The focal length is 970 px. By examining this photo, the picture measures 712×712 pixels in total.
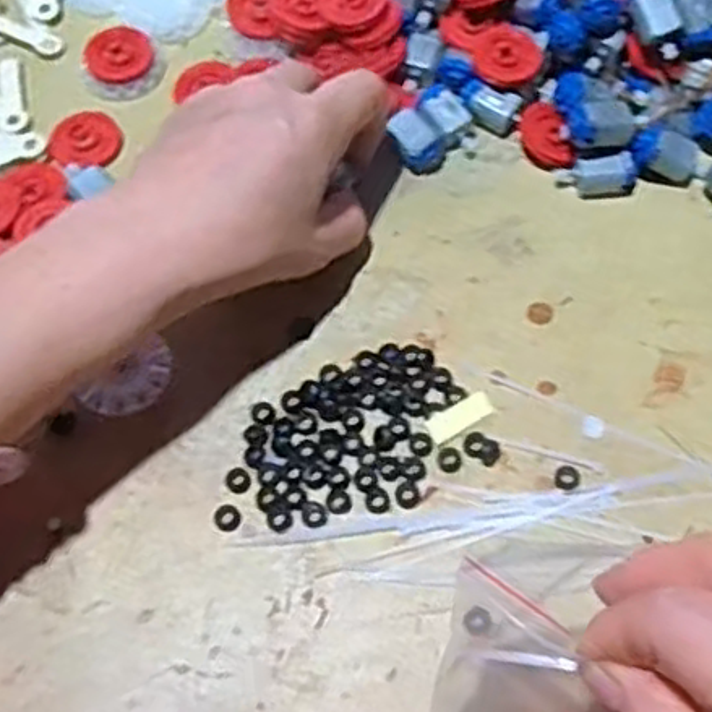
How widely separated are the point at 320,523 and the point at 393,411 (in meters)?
0.053

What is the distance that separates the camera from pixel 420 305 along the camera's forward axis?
0.416 m

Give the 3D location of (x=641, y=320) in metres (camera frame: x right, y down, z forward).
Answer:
(0.123, -0.016, 0.406)

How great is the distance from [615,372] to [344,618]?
14.8cm

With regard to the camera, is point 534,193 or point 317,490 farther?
point 534,193

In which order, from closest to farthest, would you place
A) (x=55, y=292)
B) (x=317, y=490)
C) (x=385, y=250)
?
(x=55, y=292), (x=317, y=490), (x=385, y=250)

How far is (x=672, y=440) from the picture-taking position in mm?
383

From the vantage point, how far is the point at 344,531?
374 millimetres

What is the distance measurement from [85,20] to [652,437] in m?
0.342

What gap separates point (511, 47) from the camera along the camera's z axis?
445 millimetres

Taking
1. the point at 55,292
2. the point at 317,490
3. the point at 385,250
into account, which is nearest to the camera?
the point at 55,292

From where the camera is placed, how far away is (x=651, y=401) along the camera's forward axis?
391 mm

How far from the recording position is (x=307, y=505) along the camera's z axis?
378 mm

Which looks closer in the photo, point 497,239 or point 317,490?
point 317,490

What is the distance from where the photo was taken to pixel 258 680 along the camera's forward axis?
1.156 feet

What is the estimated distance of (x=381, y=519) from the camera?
0.375m

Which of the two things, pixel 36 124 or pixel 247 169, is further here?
pixel 36 124

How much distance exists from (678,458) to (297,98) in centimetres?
20.5

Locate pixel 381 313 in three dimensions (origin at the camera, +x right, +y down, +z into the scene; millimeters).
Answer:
(12, -19, 414)

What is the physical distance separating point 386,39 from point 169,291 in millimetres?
193

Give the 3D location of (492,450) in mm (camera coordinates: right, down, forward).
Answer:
(55, 37, 383)

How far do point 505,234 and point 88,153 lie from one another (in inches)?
7.71

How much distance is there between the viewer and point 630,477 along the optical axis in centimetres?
37.6
